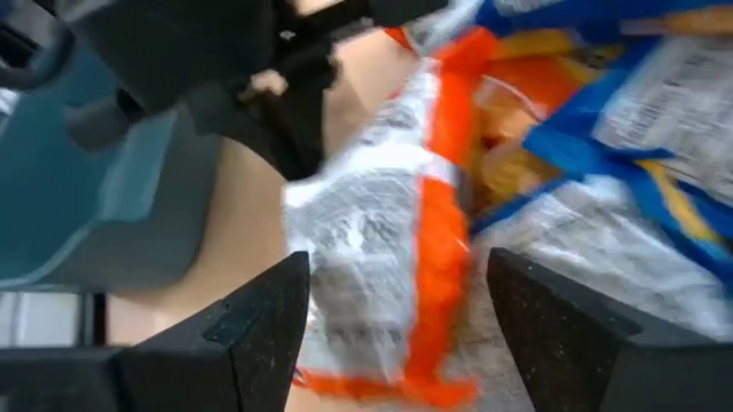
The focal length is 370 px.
<question>The grey bin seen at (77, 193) closer than 630 mm to the fingertips?</question>
<answer>Yes.</answer>
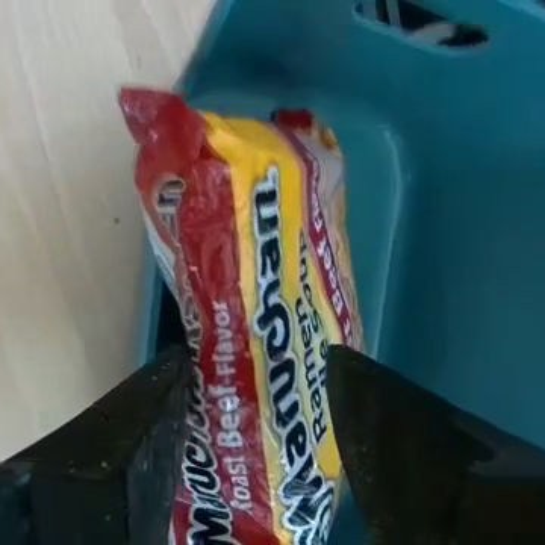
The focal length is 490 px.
<question>The teal bin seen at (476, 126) closer than 60 mm to the fingertips?</question>
<answer>No.</answer>
